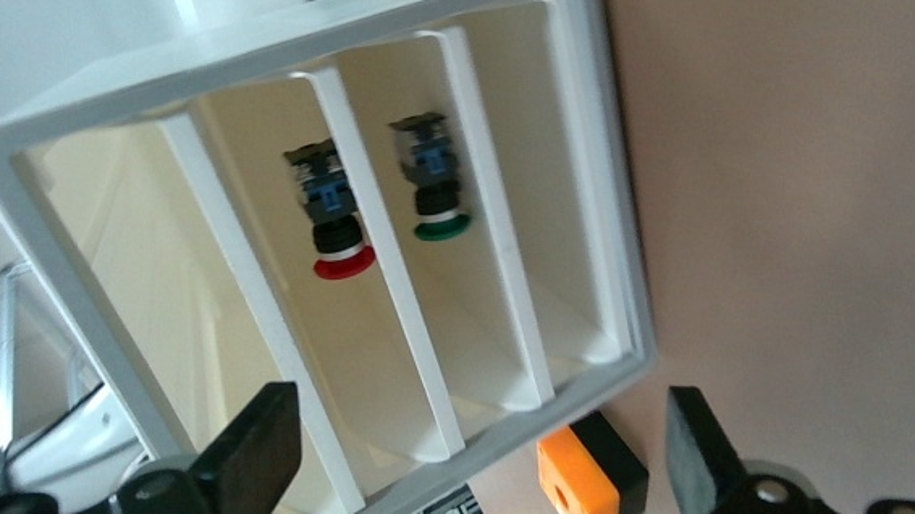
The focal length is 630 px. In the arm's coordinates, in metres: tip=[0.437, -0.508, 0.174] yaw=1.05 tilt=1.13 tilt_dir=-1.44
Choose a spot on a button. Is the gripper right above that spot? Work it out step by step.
Button: at (335, 222)
Where the gripper would land: (895, 188)
Offset right in the image ≈ -0.208 m
Offset up in the image ≈ -0.094 m
Image right, in the arm's axes = (cos(yaw), sin(yaw)) = (cos(1.05), sin(1.05)) = (0.498, 0.867)
Image up, in the arm's axes = (-sin(yaw), cos(yaw)) = (-0.867, 0.498)
Move = offset right × image right + offset up × image up = -0.208 × (0.498, 0.867) + (-0.094) × (-0.867, 0.498) = (-0.022, -0.227) m
Goal = tip + move = (0.437, -0.508) + (-0.022, -0.227) = (0.415, -0.735) m
Distance to move = √((-0.022)² + (-0.227)²) = 0.228 m
Lined up (within 0.02 m)? 0.228 ≥ 0.02, so no
